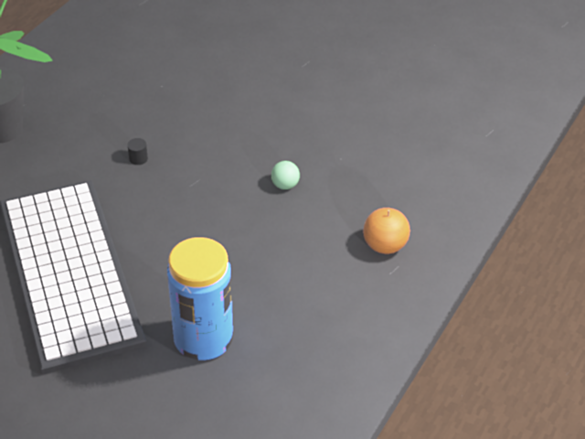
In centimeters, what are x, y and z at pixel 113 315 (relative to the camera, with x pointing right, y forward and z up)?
(-22.3, 138.6, -12.1)

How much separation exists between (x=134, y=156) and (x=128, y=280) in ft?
0.719

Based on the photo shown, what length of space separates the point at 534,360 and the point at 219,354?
1.251m

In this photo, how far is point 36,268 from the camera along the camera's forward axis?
1.438m

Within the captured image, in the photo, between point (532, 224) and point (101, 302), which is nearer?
point (101, 302)

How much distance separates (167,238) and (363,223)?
0.268 metres

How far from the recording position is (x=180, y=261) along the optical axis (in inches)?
50.03

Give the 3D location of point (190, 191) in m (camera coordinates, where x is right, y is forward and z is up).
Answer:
(-0.144, 1.564, 0.039)

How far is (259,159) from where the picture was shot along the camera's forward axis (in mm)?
1612

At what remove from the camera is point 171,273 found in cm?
127.0

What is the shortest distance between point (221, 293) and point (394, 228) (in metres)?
0.282

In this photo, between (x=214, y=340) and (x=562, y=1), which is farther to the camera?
(x=562, y=1)

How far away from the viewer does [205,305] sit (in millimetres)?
1280

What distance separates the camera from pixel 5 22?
3.255m

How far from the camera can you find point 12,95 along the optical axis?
1.576 metres

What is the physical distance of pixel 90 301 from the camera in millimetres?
1401

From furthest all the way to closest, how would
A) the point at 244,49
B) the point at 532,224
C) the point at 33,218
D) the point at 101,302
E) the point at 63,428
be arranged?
the point at 532,224
the point at 244,49
the point at 33,218
the point at 101,302
the point at 63,428
